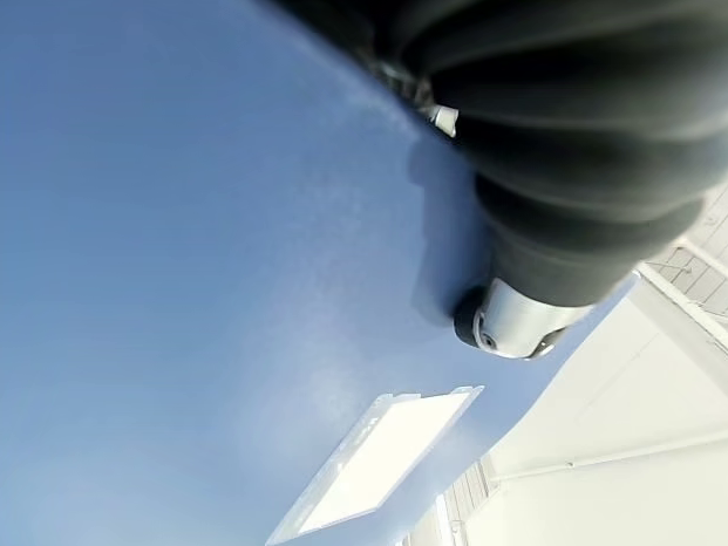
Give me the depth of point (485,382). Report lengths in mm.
161
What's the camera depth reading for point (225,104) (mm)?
65
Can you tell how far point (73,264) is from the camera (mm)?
72
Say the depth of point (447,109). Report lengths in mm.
77
